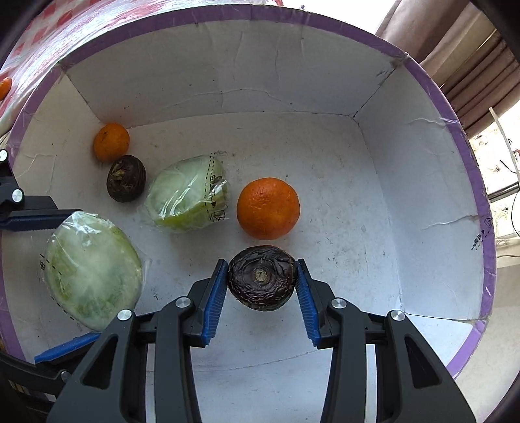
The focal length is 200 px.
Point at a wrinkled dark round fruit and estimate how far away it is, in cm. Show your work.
Pixel: (262, 275)
Endpoints: (228, 274), (296, 281)
Size in pixels = √((296 - 228)² + (281 - 274)²) = 68 px
Real size ≈ 3.8 cm
Distance = focal length × real size / size in pixels = 200 × 3.8 / 68 = 11.2 cm
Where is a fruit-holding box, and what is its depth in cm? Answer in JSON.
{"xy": [302, 99], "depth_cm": 17.5}
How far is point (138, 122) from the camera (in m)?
0.158
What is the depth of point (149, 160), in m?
0.158
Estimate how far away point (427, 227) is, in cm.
13.6
